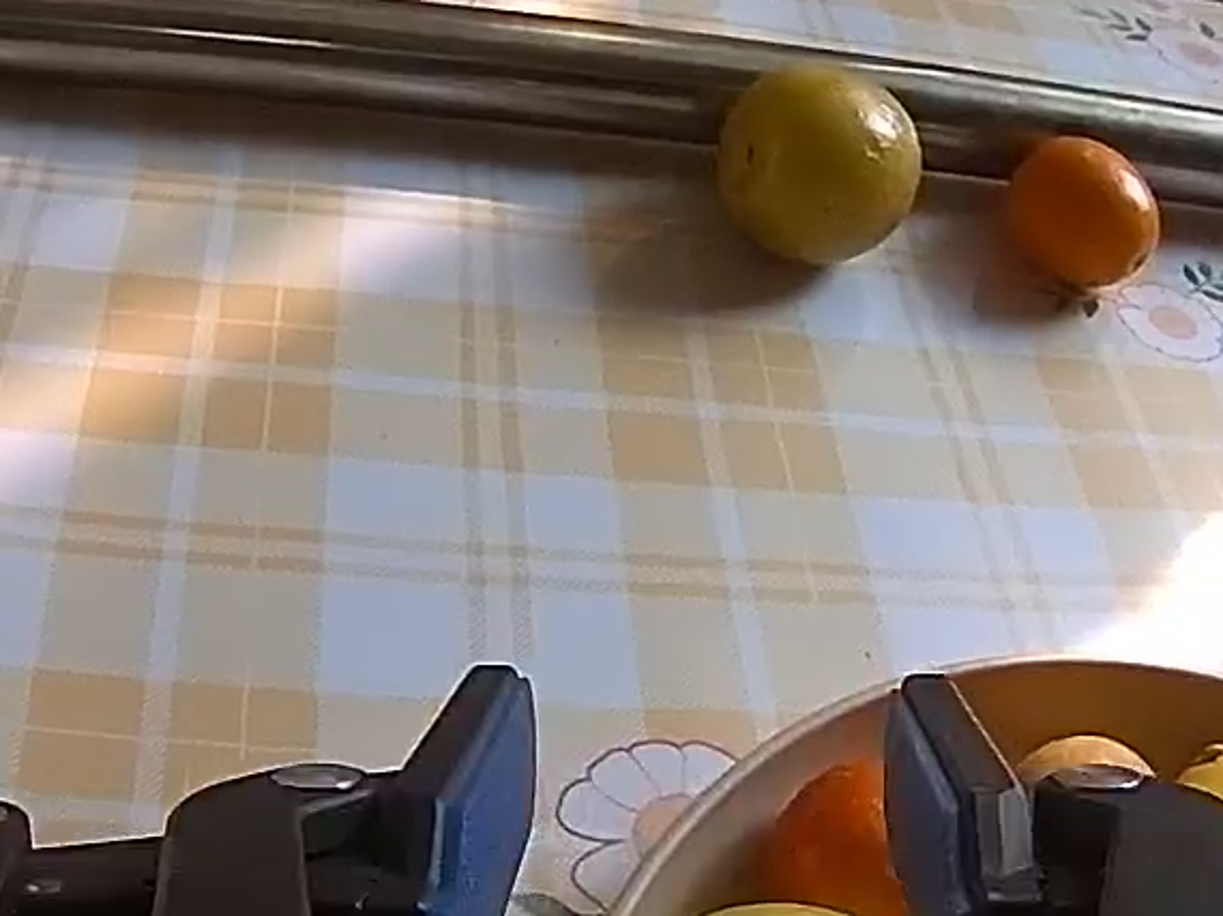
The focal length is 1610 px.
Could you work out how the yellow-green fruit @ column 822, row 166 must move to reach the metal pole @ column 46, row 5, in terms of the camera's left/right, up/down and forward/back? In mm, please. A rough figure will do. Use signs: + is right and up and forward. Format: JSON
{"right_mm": -184, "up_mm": 41, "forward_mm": -5}
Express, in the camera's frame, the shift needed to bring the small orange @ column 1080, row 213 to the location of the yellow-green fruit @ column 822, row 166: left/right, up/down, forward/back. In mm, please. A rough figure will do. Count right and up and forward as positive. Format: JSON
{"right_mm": -66, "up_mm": 8, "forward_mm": -27}
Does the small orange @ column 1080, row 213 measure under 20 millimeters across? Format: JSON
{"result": false}
